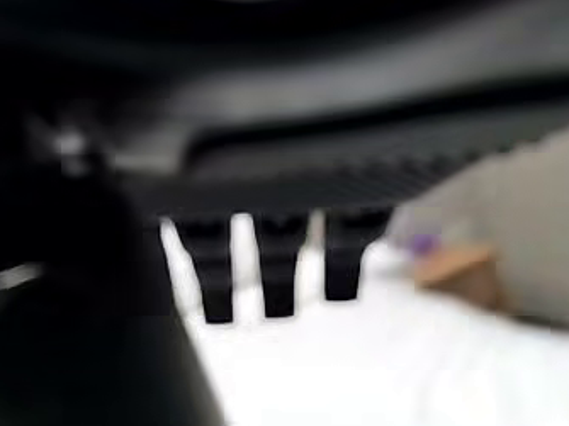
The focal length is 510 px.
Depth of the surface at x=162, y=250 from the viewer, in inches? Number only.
2.6
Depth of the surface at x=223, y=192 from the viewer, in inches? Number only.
3.4
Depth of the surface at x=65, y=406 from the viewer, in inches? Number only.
2.0
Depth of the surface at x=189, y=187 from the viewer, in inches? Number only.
3.3
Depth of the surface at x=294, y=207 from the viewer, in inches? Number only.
3.4
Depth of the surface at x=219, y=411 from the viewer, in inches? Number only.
2.6
